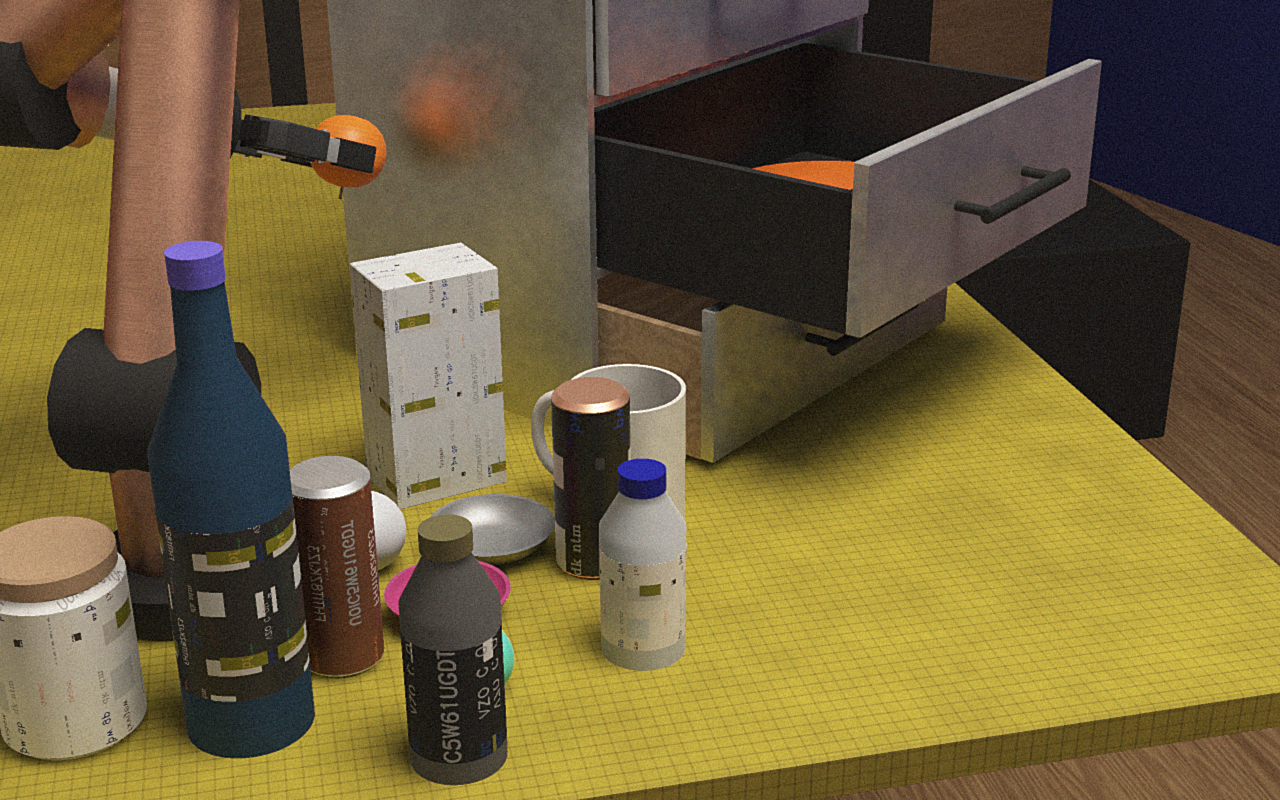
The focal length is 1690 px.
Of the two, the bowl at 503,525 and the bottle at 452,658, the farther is the bowl.
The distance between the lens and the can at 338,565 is 1.02 m.
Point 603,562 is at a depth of 1.05 m.
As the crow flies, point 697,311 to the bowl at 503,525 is 0.43 m.
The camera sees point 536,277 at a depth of 1.35 m.
